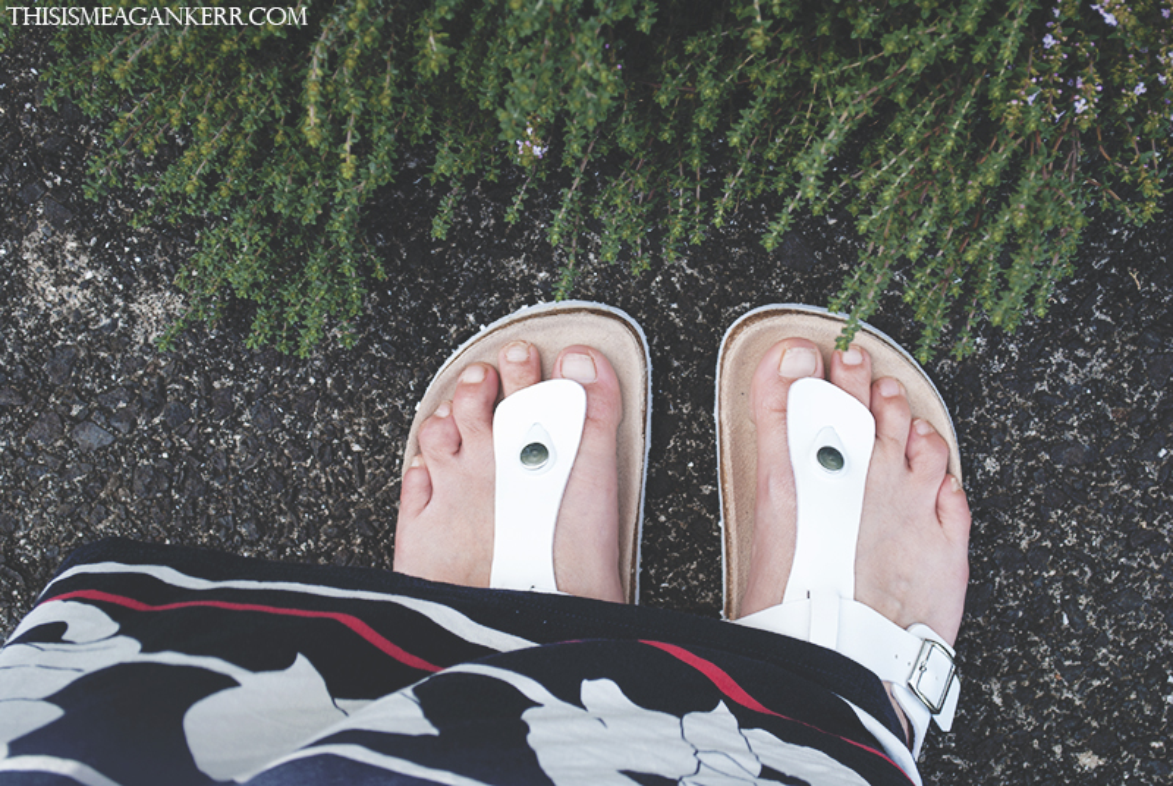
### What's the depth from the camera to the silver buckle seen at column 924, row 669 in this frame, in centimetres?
Around 32.6 cm.

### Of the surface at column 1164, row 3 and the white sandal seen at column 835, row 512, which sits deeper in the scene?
The white sandal seen at column 835, row 512.

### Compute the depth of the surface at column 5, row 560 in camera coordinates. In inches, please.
Around 14.5 in.

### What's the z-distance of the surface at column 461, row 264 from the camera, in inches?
Around 13.8 in.

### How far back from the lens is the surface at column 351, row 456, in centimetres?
Around 36.2 cm.

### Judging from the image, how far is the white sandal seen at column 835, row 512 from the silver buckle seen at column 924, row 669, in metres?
Around 0.070 m.

